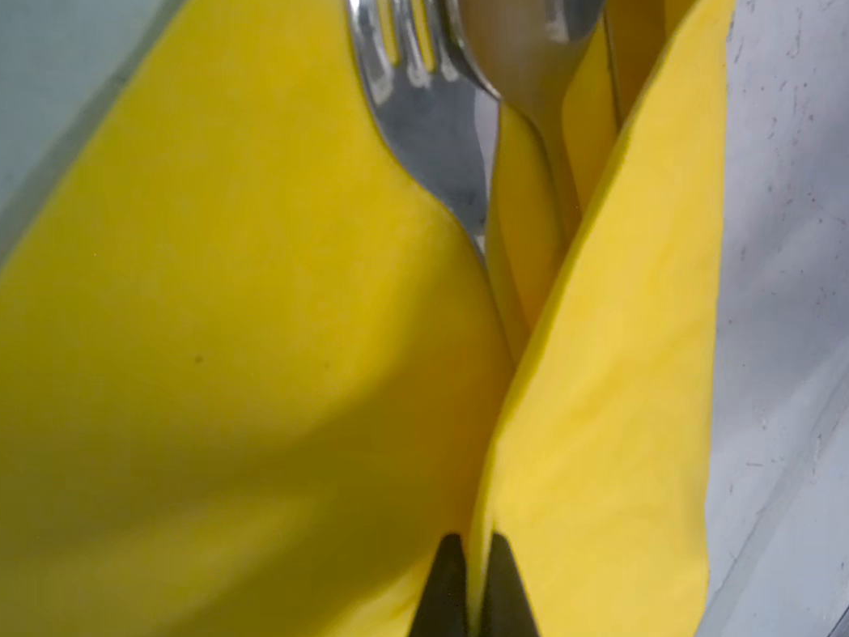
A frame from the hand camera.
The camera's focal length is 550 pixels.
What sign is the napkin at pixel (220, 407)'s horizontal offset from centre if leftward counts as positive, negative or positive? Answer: positive
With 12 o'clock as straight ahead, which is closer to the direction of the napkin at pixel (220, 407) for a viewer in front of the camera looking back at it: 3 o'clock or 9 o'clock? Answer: 3 o'clock
